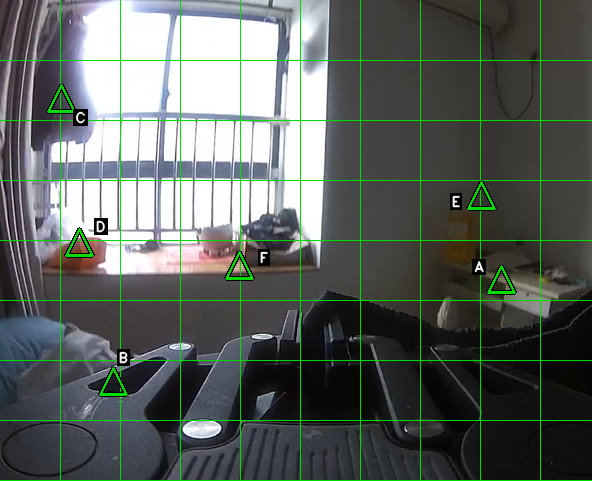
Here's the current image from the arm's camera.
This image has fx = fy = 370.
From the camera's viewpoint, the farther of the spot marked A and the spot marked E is the spot marked E.
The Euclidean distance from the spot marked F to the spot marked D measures 0.75 m.
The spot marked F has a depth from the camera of 1.72 m.
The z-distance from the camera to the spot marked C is 1.49 m.
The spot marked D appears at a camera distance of 1.49 m.
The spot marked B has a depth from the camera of 0.08 m.
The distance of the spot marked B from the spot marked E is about 2.10 m.
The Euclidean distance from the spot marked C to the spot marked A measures 2.21 m.
